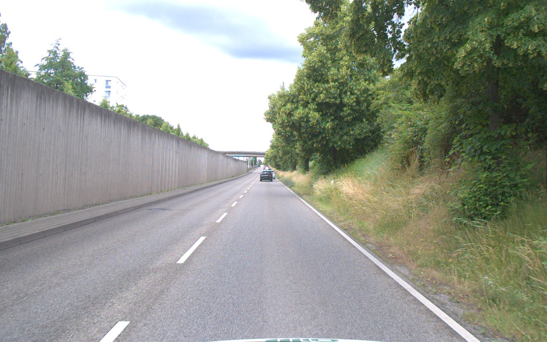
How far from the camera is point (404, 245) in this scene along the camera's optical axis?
906 centimetres

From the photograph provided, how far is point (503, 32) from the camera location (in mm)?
5871

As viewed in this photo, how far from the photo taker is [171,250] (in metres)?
8.61

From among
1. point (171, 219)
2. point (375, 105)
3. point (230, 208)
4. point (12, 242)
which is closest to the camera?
point (12, 242)

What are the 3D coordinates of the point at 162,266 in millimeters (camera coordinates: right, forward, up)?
(-1816, 7247, -1479)

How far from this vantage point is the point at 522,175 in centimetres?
859

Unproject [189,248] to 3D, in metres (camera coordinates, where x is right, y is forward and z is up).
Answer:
(-1.75, 9.08, -1.50)

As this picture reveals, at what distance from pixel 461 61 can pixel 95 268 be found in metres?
6.25

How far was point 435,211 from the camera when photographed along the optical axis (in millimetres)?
9619

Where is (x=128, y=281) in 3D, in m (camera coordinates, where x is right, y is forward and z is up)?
(-2.07, 6.39, -1.50)

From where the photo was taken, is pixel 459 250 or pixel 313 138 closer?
pixel 459 250

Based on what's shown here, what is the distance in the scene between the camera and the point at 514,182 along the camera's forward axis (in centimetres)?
821

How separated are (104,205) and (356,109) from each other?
50.0 ft

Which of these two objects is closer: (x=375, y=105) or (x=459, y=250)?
(x=459, y=250)

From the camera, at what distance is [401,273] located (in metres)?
6.97

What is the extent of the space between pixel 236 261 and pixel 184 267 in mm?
945

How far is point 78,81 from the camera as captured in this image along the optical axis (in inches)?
2581

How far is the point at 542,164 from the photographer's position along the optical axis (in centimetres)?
898

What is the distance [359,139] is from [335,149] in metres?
2.44

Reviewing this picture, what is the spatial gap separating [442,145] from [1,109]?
11.2 m

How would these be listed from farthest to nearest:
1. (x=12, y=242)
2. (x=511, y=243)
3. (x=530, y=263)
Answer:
(x=12, y=242), (x=511, y=243), (x=530, y=263)

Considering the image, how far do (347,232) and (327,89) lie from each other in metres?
16.2

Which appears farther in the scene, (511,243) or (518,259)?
(511,243)
